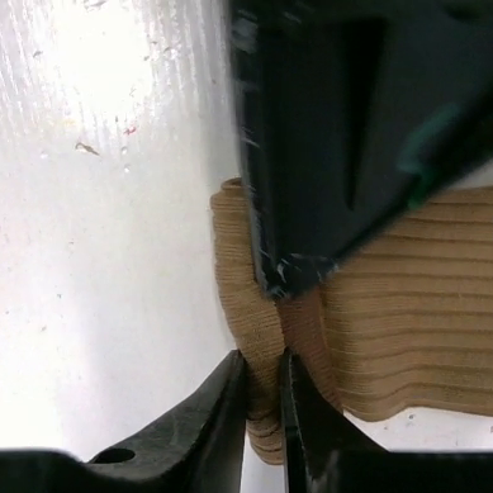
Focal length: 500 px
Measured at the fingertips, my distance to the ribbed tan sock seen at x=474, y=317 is 0.071 meters.
